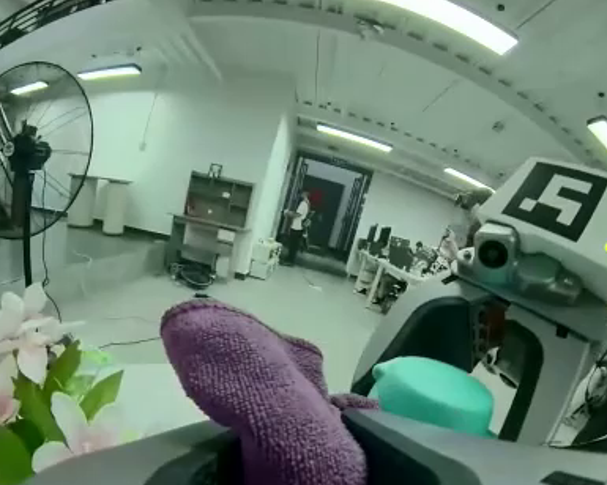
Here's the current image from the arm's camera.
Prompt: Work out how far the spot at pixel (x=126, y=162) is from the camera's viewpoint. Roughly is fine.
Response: 312 cm.

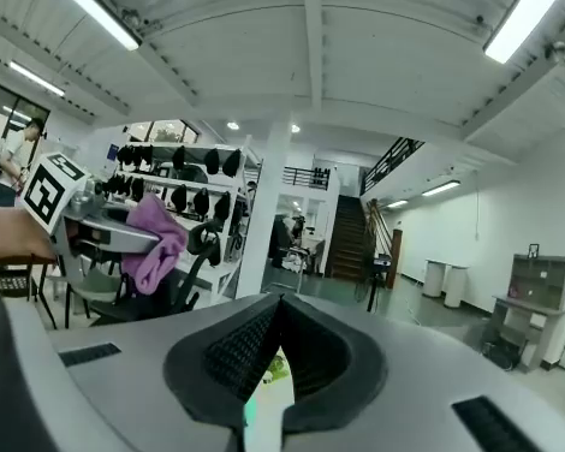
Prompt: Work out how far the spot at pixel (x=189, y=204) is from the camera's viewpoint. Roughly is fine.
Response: 180 cm.

